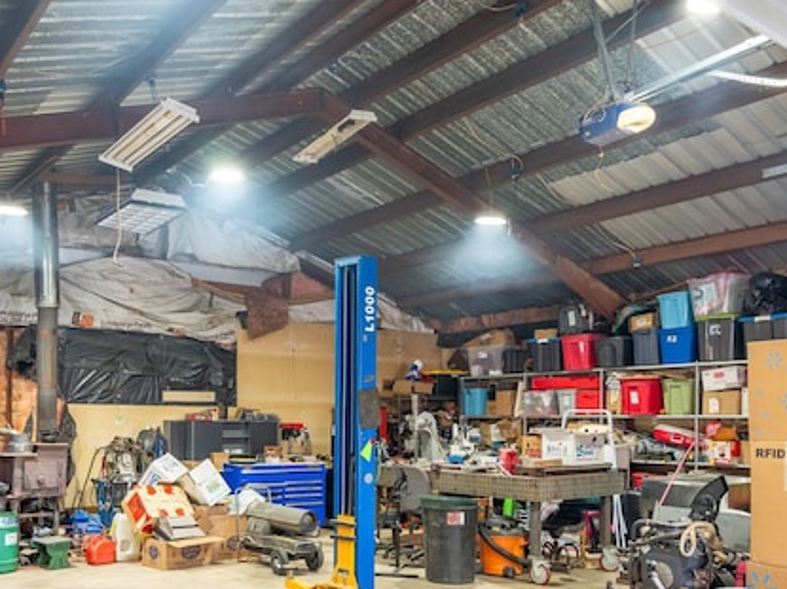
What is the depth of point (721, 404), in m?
7.46
